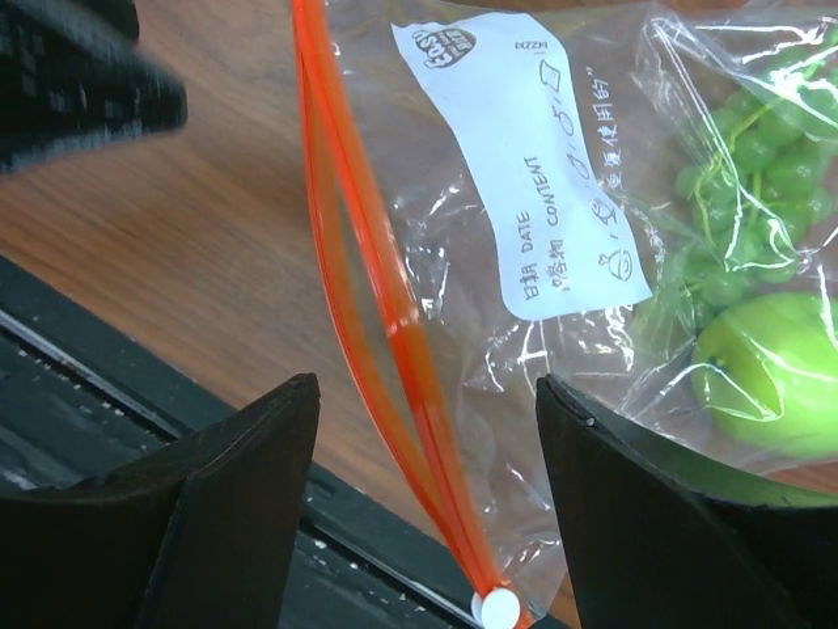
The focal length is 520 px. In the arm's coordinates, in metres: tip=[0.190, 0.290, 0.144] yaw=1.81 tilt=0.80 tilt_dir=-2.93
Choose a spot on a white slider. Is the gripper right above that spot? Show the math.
White slider: pixel (496, 607)
Going straight down, the gripper lands at: (424, 380)
Offset right in the image ≈ 0.026 m
Offset up in the image ≈ -0.086 m
Image right, in the arm's axes = (cos(yaw), sin(yaw)) = (cos(1.81), sin(1.81)) = (-0.237, 0.972)
Image up, in the arm's axes = (-sin(yaw), cos(yaw)) = (-0.972, -0.237)
Move = offset right × image right + offset up × image up = 0.026 × (-0.237, 0.972) + (-0.086) × (-0.972, -0.237) = (0.077, 0.046) m
Goal = tip + move = (0.190, 0.290) + (0.077, 0.046) = (0.267, 0.336) m
Length of the move = √(0.077² + 0.046²) = 0.090 m
Lined up (within 0.02 m)? 0.090 ≥ 0.02, so no
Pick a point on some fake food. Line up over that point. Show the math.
Fake food: pixel (765, 380)
Going straight down, the gripper lands at: (424, 380)
Offset right in the image ≈ 0.145 m
Offset up in the image ≈ -0.012 m
Image right, in the arm's axes = (cos(yaw), sin(yaw)) = (cos(1.81), sin(1.81)) = (-0.237, 0.972)
Image up, in the arm's axes = (-sin(yaw), cos(yaw)) = (-0.972, -0.237)
Move = offset right × image right + offset up × image up = 0.145 × (-0.237, 0.972) + (-0.012) × (-0.972, -0.237) = (-0.023, 0.144) m
Goal = tip + move = (0.190, 0.290) + (-0.023, 0.144) = (0.167, 0.434) m
Length of the move = √((-0.023)² + 0.144²) = 0.146 m
Lined up to begin with (within 0.02 m)? 0.146 ≥ 0.02, so no
